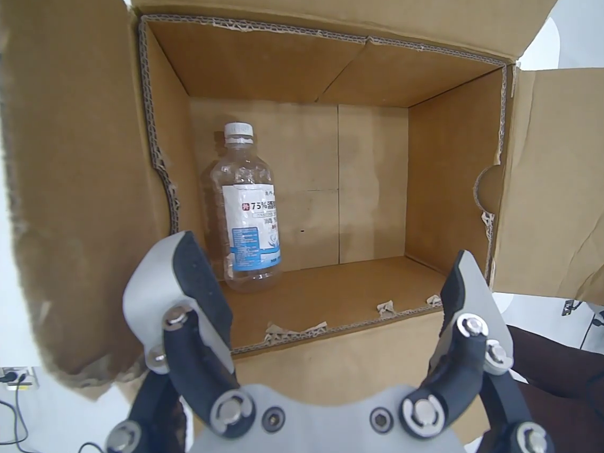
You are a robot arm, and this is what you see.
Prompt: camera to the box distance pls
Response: about 380 mm

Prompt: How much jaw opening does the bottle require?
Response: about 61 mm

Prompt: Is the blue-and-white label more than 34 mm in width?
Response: yes

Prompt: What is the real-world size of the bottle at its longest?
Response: about 180 mm

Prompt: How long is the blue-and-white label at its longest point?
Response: about 90 mm

